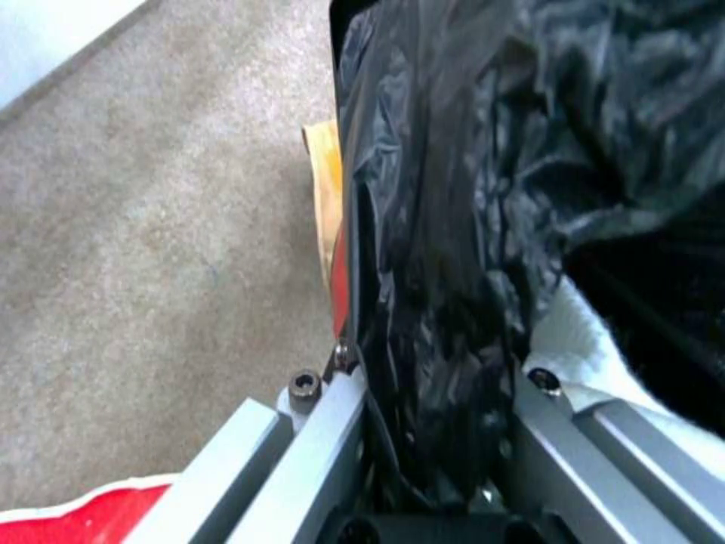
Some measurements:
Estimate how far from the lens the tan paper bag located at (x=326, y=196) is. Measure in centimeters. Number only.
38.8
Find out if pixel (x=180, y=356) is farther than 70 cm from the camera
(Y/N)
N
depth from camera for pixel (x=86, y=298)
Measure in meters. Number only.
0.338
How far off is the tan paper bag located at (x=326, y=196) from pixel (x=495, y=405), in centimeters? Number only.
32.2
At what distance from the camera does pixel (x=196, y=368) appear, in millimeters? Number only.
343
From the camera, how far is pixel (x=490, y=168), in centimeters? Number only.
7.4
